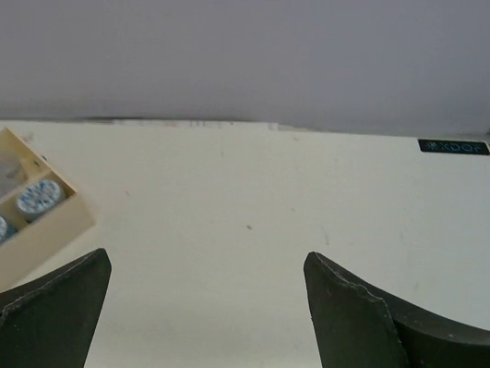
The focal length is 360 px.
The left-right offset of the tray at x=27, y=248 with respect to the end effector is twenty-five centimetres left.
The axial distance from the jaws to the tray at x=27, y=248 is nineteen centimetres.
